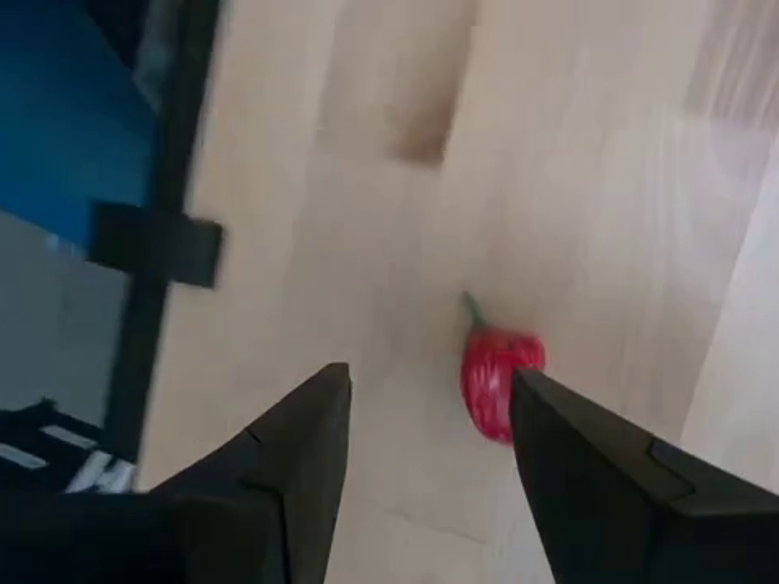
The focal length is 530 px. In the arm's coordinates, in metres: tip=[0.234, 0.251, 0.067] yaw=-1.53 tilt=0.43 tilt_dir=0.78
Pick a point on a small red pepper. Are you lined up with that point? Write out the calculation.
Small red pepper: pixel (500, 351)
Spot straight below the gripper: (471, 348)
Gap right in the picture ≈ 0.009 m
Gap up in the picture ≈ 0.000 m
Picture right, in the arm's axes = (cos(yaw), sin(yaw)) = (cos(-1.53), sin(-1.53)) = (0.041, -0.999)
Picture up, in the arm's axes = (-sin(yaw), cos(yaw)) = (0.999, 0.041)
Move = gap right · picture right + gap up · picture up = 0.009 · (0.041, -0.999) + 0.000 · (0.999, 0.041) = (0.000, -0.009) m
New position = tip + move = (0.234, 0.251) + (0.000, -0.009) = (0.234, 0.242) m
Distance to move = √(0.000² + (-0.009)²) = 0.009 m
Lined up (within 0.02 m)? 0.009 < 0.02, so yes
